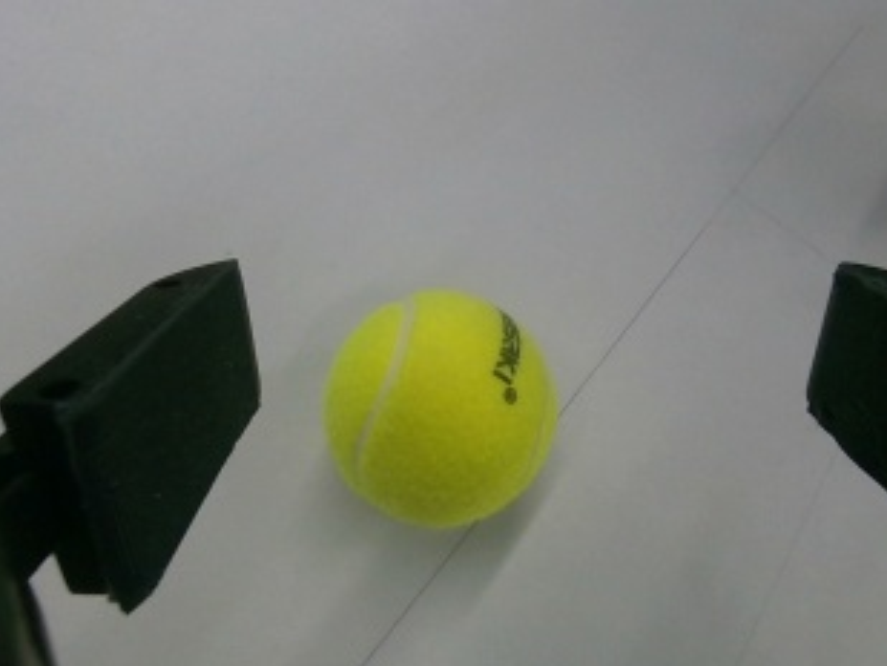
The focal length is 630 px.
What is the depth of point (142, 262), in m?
0.22
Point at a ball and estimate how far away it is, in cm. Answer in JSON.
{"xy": [440, 406], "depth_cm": 15.1}
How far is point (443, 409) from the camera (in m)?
0.15
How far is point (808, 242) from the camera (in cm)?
29.2
